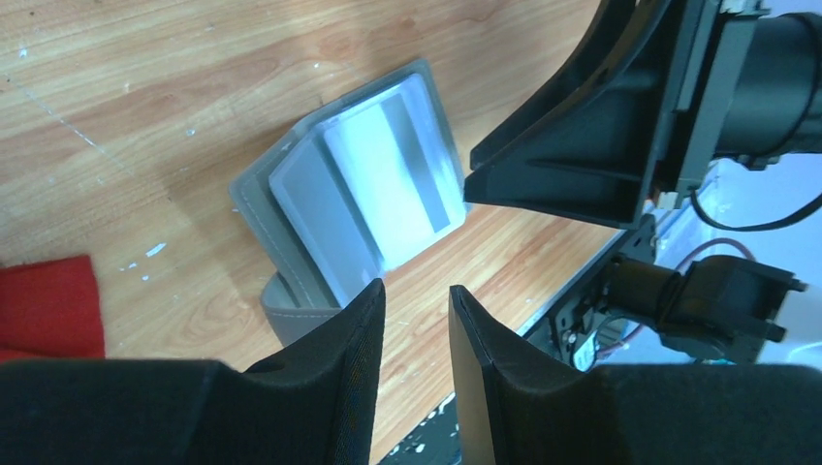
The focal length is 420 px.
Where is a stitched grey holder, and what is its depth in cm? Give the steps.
Pixel: (309, 205)
Edge pixels: (300, 121), (396, 264)
Size in the image = √((396 - 300)² + (264 - 121)²) = 172 px
Real size ≈ 9.6 cm
Depth = focal length × real size / size in the image = 420 × 9.6 / 172 = 23.4 cm
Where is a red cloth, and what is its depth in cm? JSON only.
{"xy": [49, 297], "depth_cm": 16.1}
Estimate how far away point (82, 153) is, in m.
0.161
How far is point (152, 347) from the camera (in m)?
0.192
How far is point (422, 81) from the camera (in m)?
0.241
